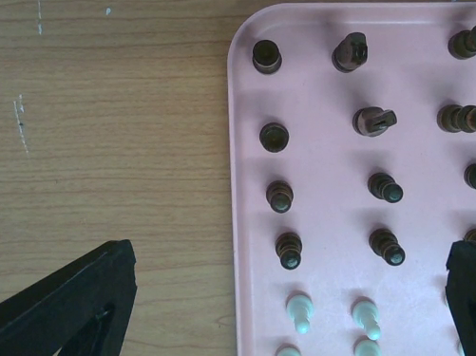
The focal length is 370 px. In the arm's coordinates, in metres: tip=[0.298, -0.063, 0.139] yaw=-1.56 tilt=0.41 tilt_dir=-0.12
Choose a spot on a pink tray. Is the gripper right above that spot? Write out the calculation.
Pink tray: pixel (409, 76)
Spot straight below the gripper: (281, 190)
Gap right in the picture ≈ 0.078 m
Gap up in the picture ≈ 0.063 m
Picture right, in the arm's axes = (cos(yaw), sin(yaw)) = (cos(-1.56), sin(-1.56)) = (0.011, -1.000)
Picture up, in the arm's axes = (-sin(yaw), cos(yaw)) = (1.000, 0.011)
Move = gap right · picture right + gap up · picture up = 0.078 · (0.011, -1.000) + 0.063 · (1.000, 0.011) = (0.064, -0.077) m
Goal = tip + move = (0.298, -0.063) + (0.064, -0.077) = (0.362, -0.140) m
Length of the move = √(0.064² + (-0.077)²) = 0.100 m
Lined up (within 0.02 m)? 0.100 ≥ 0.02, so no
